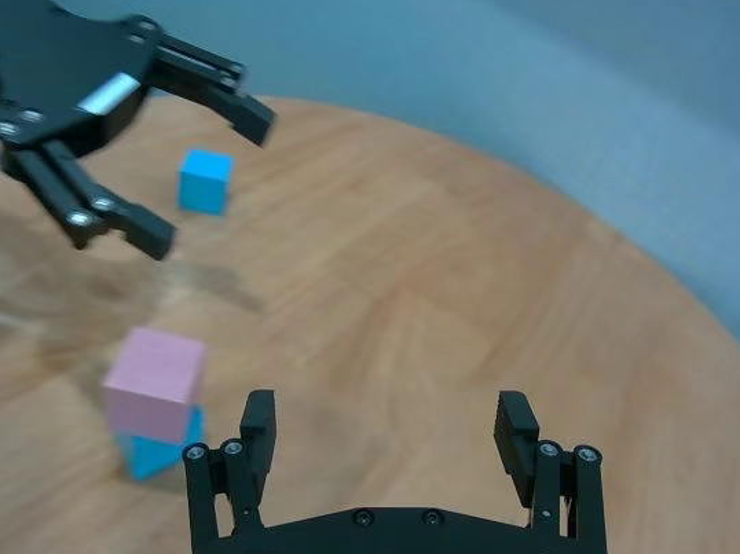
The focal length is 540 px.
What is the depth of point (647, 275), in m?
0.46
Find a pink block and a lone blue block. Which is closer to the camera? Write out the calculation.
Pink block: pixel (156, 381), depth ≈ 20.1 cm
Lone blue block: pixel (205, 182), depth ≈ 35.9 cm
Compare the depths: 20.1 < 35.9
Closer: pink block
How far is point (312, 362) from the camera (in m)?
0.30
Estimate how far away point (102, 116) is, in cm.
21.0
